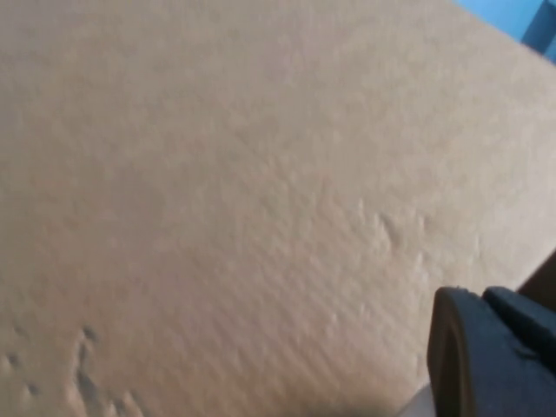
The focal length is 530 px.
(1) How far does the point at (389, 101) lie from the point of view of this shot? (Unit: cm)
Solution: About 20.9 centimeters.
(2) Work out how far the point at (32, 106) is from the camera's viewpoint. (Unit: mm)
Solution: About 172 millimeters.
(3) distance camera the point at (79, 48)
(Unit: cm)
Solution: About 19.5 centimeters.
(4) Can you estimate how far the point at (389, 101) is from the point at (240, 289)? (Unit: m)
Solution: About 0.108 meters.
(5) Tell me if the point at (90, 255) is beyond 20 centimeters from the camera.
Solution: Nope.
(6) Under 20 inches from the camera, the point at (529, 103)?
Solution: Yep.
